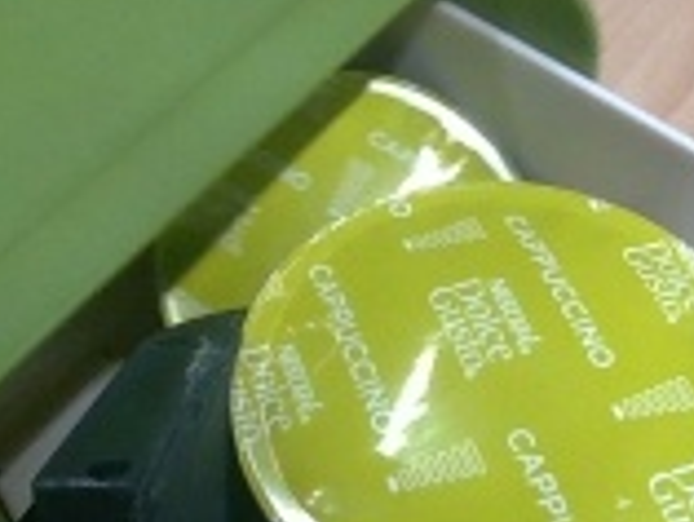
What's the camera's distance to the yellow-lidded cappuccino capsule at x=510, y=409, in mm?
approx. 77 mm

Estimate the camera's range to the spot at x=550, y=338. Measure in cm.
approx. 8.1 cm

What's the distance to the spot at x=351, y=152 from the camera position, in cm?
approx. 13.5 cm

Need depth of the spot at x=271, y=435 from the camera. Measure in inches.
approx. 3.1 in

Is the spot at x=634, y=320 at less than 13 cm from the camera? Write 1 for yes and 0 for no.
1

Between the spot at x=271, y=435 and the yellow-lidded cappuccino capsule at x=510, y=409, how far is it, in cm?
approx. 2.0 cm

